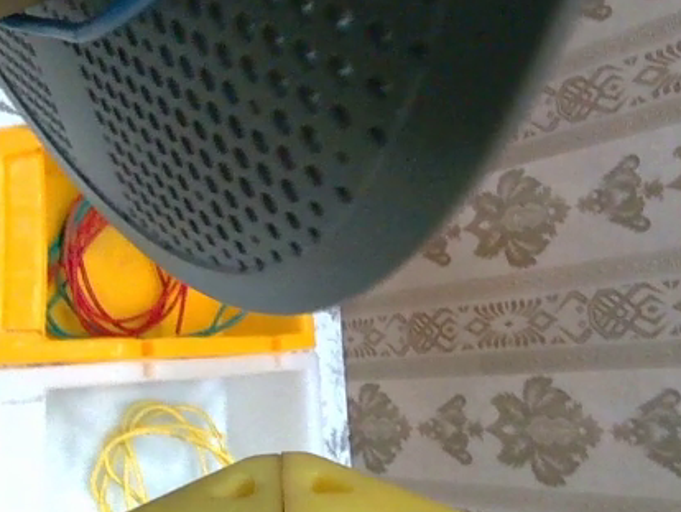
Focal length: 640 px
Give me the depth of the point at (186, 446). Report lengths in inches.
15.7
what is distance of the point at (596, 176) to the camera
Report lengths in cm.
42.8
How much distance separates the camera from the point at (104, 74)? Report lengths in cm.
9.2
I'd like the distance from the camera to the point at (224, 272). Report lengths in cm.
9.9
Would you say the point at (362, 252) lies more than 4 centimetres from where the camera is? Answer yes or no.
yes
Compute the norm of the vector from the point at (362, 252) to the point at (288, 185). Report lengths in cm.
1.2
